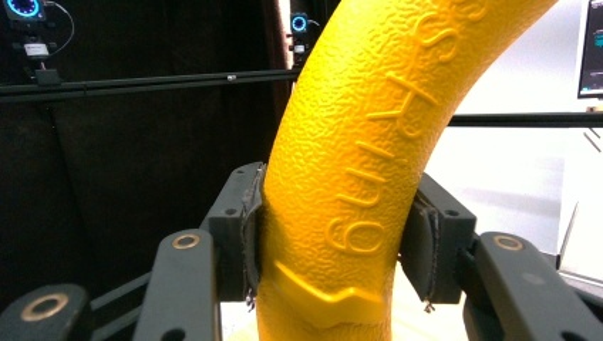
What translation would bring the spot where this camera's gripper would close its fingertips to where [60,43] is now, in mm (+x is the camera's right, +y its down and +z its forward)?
(-632, -336, 683)

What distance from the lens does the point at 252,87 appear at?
124.6 cm

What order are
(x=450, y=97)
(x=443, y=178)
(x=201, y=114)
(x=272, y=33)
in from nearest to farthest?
1. (x=450, y=97)
2. (x=201, y=114)
3. (x=272, y=33)
4. (x=443, y=178)

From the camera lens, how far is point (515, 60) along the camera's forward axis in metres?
1.34

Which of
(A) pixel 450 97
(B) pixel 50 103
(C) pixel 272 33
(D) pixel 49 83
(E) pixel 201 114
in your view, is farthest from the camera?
(C) pixel 272 33

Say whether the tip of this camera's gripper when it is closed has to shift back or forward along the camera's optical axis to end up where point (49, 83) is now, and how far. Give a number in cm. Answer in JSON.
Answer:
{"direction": "forward", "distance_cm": 63.2}

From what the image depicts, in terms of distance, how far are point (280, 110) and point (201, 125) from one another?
1.314 feet

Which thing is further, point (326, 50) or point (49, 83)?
point (49, 83)

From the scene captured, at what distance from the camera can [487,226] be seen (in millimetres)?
1599

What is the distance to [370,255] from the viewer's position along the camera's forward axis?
0.07 metres

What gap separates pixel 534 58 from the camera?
1.29 m

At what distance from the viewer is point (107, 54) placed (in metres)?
0.88

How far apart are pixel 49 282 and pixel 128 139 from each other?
1.515 feet

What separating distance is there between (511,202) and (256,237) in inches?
68.83

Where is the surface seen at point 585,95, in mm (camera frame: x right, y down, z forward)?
(1115, -291, 1205)

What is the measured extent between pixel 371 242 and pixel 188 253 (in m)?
0.04

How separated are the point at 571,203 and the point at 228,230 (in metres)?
2.09

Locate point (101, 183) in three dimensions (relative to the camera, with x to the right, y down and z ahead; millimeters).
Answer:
(-610, 43, 940)

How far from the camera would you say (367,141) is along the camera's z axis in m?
0.07

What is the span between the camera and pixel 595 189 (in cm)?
205.3

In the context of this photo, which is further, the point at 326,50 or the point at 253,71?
the point at 253,71

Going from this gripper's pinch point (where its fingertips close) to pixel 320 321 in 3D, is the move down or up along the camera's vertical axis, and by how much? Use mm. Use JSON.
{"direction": "down", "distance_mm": 30}

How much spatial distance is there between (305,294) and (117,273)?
3.767 feet

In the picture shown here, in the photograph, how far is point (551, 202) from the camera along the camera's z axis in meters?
1.37

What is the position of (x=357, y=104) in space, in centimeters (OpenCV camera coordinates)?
(1.2, -1.4, 6.5)

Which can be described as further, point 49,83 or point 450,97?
point 49,83

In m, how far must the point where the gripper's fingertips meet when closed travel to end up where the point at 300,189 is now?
0.04
